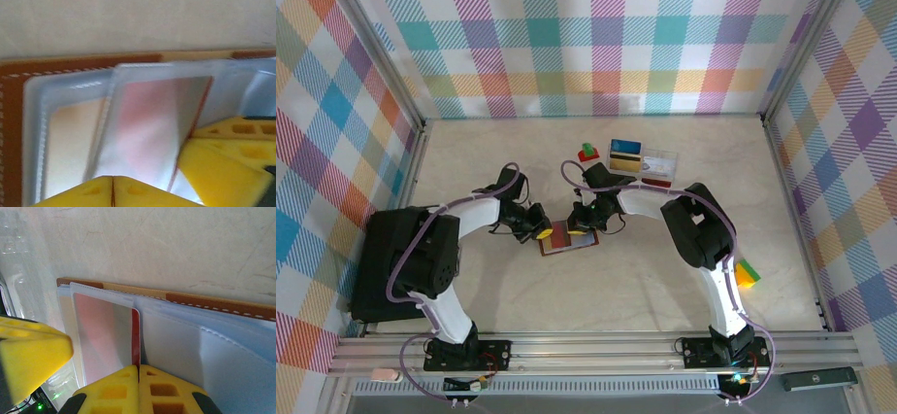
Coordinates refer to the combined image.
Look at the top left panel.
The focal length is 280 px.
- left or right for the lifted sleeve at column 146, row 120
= right
